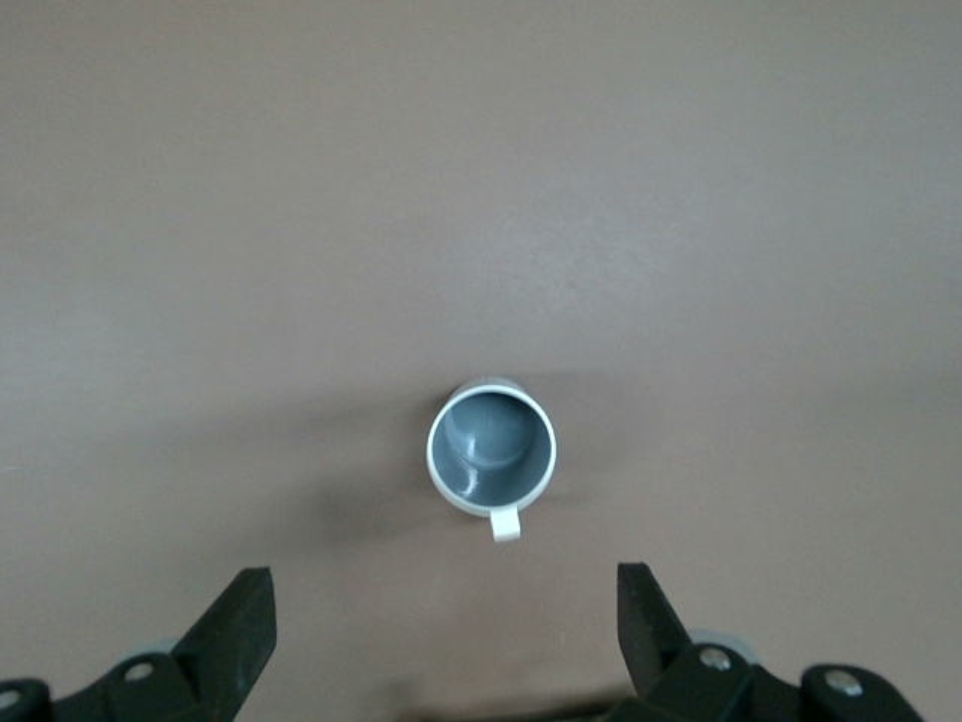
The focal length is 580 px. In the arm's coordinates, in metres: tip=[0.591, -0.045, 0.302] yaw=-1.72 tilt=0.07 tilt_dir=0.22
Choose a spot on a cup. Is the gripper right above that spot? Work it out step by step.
Cup: pixel (492, 444)
Spot straight below the gripper: (476, 420)
Offset right in the picture ≈ 0.012 m
Offset up in the picture ≈ -0.018 m
Picture right, in the arm's axes = (cos(yaw), sin(yaw)) = (cos(-1.72), sin(-1.72)) = (-0.149, -0.989)
Picture up, in the arm's axes = (-sin(yaw), cos(yaw)) = (0.989, -0.149)
Move = offset right · picture right + offset up · picture up = 0.012 · (-0.149, -0.989) + (-0.018) · (0.989, -0.149) = (-0.020, -0.009) m
Goal = tip + move = (0.591, -0.045) + (-0.020, -0.009) = (0.571, -0.054) m
Distance to move = √((-0.020)² + (-0.009)²) = 0.022 m
Lined up (within 0.02 m)? 0.022 ≥ 0.02, so no
